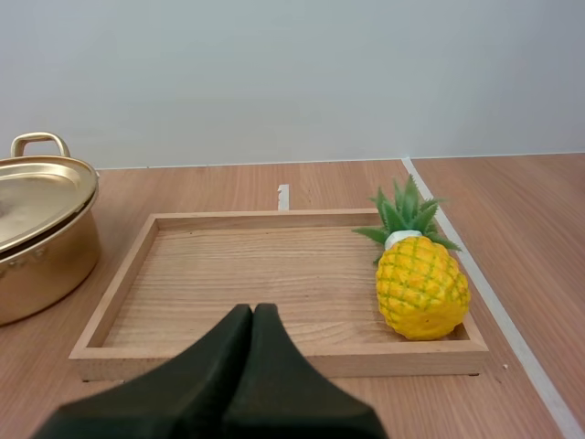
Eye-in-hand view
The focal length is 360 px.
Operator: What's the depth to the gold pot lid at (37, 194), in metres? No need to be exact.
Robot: 0.29 m from the camera.
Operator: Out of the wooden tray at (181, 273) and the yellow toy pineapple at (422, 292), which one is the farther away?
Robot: My answer is the wooden tray.
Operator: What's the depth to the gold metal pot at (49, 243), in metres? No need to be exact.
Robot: Roughly 0.25 m.
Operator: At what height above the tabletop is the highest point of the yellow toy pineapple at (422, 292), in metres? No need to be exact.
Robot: Its top is 0.07 m up.
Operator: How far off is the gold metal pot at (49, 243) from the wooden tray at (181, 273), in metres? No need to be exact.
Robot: approx 0.10 m
